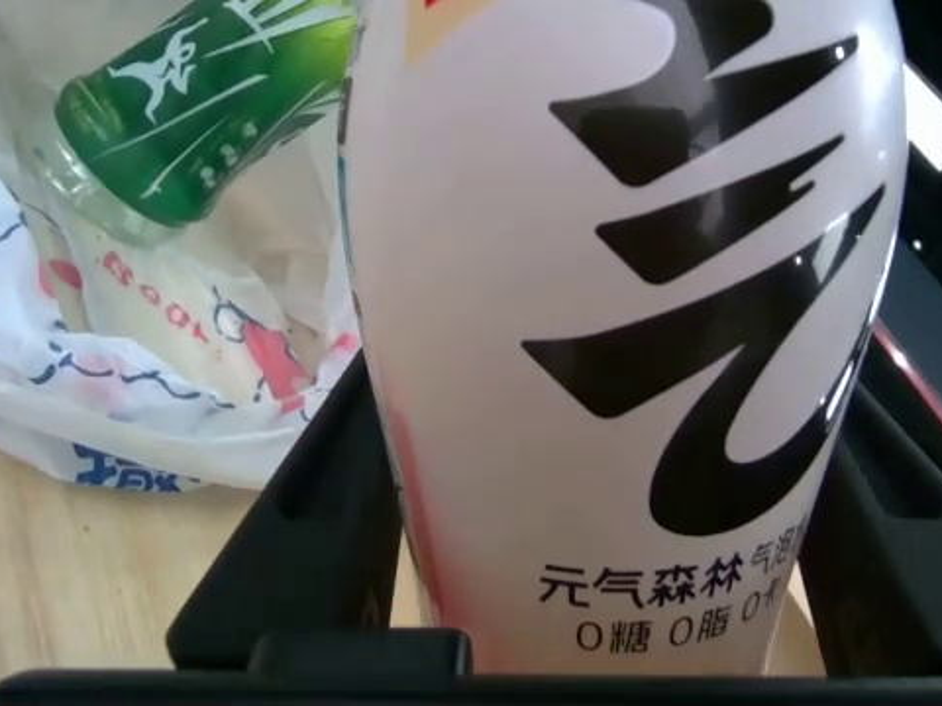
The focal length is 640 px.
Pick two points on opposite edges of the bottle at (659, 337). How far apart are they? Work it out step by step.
Real size ≈ 5.5 cm
Opposite edges: (364, 337), (868, 337)
Size in pixels = 868 - 364 = 504 px
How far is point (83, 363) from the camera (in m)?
0.169
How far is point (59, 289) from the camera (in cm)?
23.1
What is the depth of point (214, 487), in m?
0.241
